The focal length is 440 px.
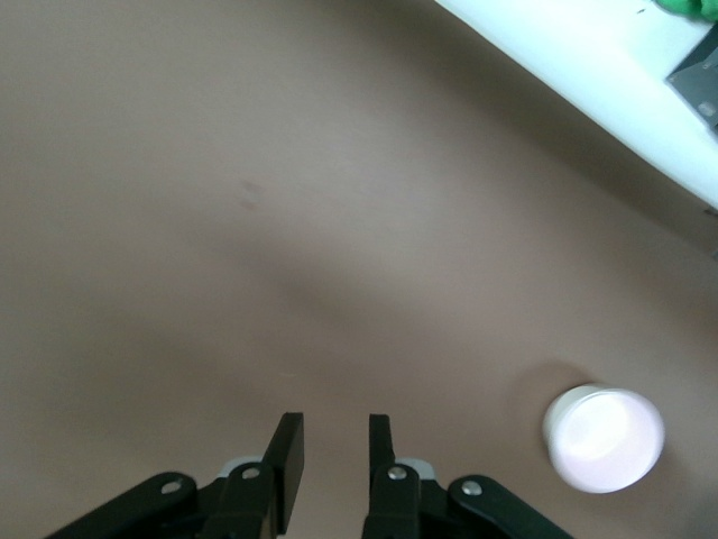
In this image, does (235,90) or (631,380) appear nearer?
(235,90)

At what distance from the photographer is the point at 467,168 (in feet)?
1.57

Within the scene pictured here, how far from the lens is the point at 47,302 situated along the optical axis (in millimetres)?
484

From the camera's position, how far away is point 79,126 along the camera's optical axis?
458 millimetres

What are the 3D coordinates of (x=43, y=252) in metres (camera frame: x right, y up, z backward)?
(-0.353, 0.025, -0.476)

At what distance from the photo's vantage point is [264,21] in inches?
17.58

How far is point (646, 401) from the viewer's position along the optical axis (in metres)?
0.54

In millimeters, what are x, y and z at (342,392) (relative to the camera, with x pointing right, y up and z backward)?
(-24, -141, -519)

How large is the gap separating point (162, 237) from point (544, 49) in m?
0.46

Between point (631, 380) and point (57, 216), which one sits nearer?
point (57, 216)

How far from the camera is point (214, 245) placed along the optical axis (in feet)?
1.59

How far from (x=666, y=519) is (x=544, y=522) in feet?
2.13

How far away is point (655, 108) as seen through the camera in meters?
0.46

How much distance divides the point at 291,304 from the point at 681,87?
470mm

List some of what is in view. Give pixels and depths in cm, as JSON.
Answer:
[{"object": "pink bowl", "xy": [603, 437], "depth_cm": 51.6}]

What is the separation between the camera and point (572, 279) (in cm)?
50.6

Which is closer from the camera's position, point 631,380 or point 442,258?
point 442,258

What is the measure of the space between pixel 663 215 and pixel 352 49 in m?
0.40
